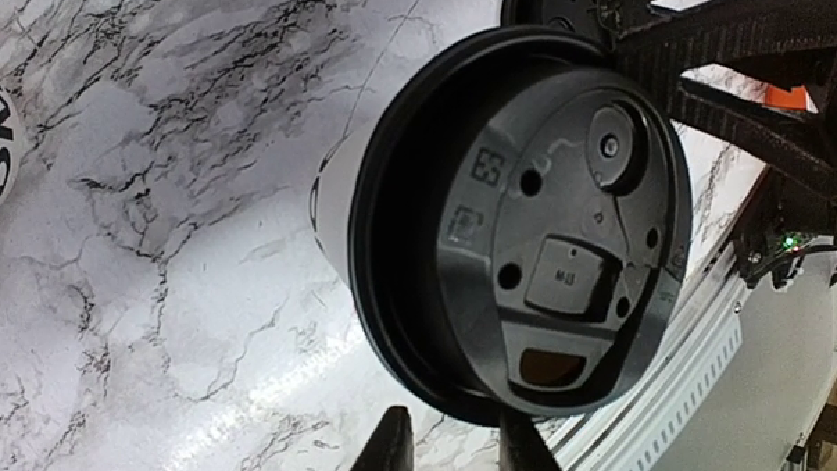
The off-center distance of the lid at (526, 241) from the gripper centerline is 0.5 inches to the right.
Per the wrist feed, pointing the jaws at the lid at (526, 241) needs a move up.
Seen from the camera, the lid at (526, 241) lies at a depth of 3.2 inches.
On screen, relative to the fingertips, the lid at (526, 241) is higher.
